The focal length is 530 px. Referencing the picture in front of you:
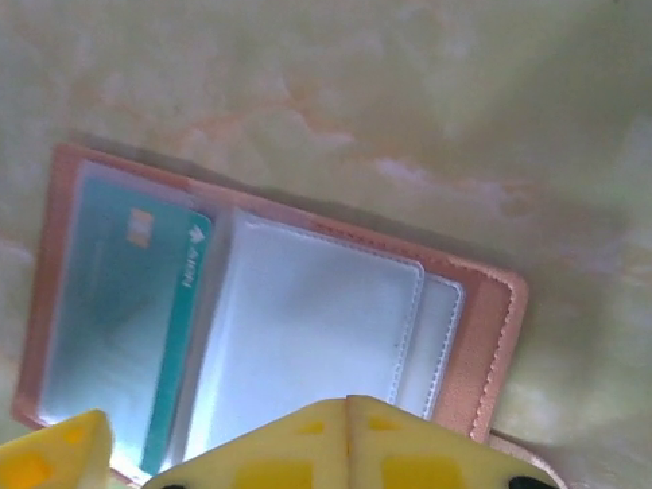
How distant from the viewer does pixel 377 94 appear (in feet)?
0.459

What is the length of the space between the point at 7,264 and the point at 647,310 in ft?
0.706

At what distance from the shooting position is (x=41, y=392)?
0.639 ft

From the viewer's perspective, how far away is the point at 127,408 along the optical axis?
17.3cm

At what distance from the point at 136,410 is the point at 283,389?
5.4 centimetres

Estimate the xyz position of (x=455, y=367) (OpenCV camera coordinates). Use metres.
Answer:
(0.033, 0.031, 0.135)

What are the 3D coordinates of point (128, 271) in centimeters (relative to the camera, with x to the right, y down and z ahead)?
(-6.2, 0.8, 16.7)

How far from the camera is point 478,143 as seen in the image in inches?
5.12

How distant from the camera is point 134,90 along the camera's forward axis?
174 millimetres

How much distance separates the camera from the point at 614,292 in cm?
12.0

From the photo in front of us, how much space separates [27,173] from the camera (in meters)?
0.197

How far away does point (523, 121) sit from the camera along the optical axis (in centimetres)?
12.5

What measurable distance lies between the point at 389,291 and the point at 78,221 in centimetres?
10.9

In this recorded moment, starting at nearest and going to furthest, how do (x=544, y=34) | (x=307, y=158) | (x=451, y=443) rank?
(x=451, y=443)
(x=544, y=34)
(x=307, y=158)

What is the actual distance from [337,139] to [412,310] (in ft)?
0.167

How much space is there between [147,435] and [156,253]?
0.059 metres

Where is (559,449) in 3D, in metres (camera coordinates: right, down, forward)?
(0.057, 0.049, 0.127)

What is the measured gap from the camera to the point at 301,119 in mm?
150

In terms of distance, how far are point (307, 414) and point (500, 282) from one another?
6.7cm

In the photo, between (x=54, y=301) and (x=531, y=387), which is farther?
(x=54, y=301)

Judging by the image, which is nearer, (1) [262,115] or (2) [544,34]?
(2) [544,34]

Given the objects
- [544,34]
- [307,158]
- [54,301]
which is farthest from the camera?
[54,301]

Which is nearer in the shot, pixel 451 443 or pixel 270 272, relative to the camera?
pixel 451 443
